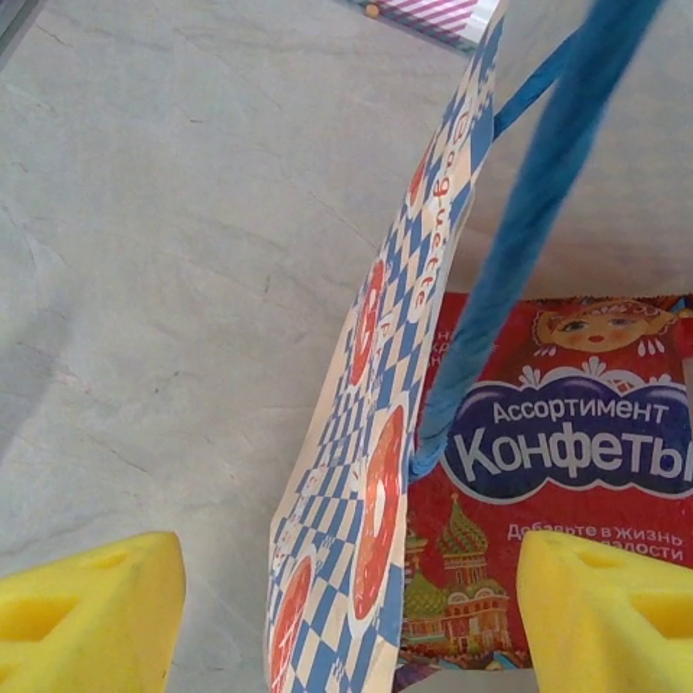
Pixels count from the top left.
Depth reading at the red packet at 572,448, in centimeters? Return JSON.
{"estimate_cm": 26.6}
Looking at the image, is the red packet at 572,448 situated on the gripper's left or right? Return JSON.
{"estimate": "right"}
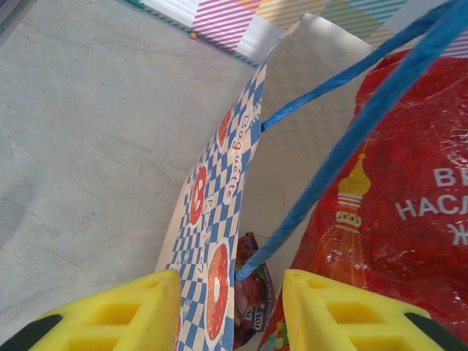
Depth reading at the purple packet at 256,293, in centimeters? Return JSON.
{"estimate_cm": 35.7}
Looking at the image, is the purple packet at 256,293 situated on the gripper's left or right? Return JSON.
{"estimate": "right"}
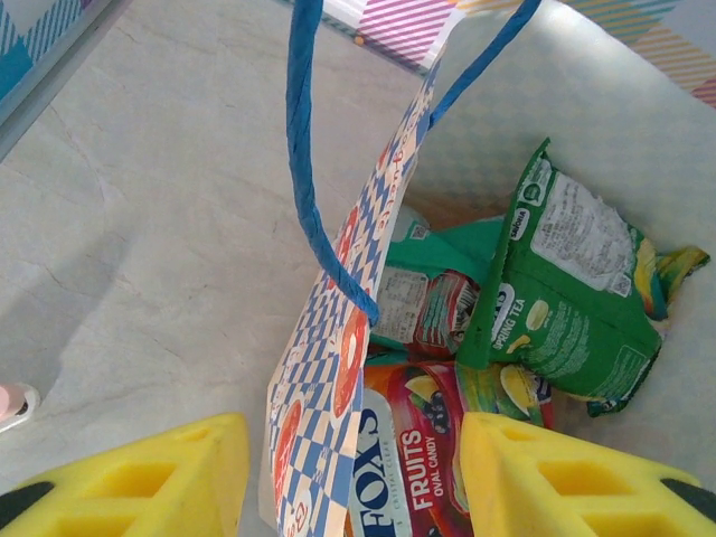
Depth reading at the red-orange fruit candy packet at 420,459, in centimeters? Return JSON.
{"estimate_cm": 25.1}
Looking at the image, is the green packet at 571,302 situated on the gripper's left or right? Return JSON.
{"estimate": "right"}
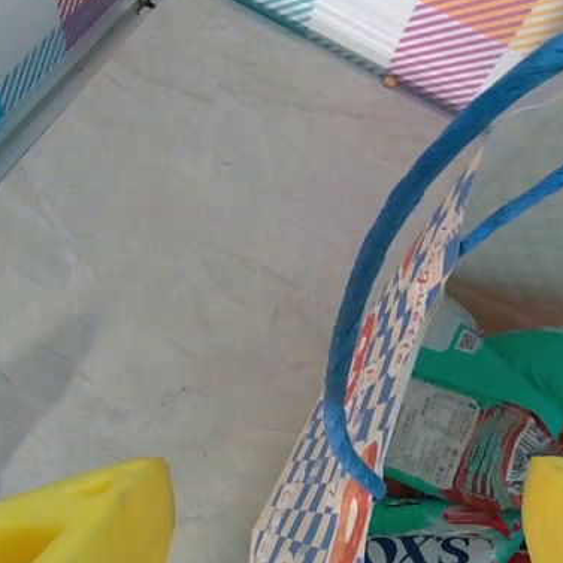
Depth reading at the teal packet at 472,415, in centimeters? Return JSON.
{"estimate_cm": 29.9}
Looking at the image, is the teal packet at 472,415 situated on the gripper's left or right? Return JSON.
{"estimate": "right"}
